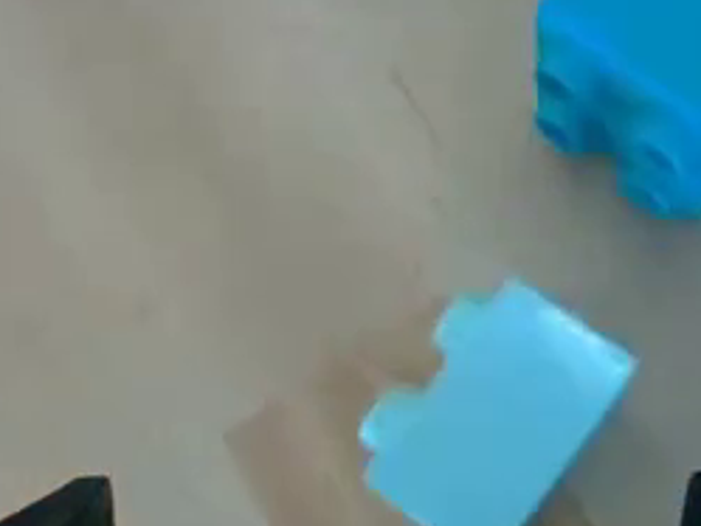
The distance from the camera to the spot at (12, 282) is 0.165m.
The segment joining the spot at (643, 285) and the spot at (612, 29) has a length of 0.042m.
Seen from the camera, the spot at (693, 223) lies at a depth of 0.144m.
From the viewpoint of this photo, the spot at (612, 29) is 0.120m away.
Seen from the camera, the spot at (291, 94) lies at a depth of 0.163m.
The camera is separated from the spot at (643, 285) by 0.143m.
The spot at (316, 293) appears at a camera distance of 0.153m.
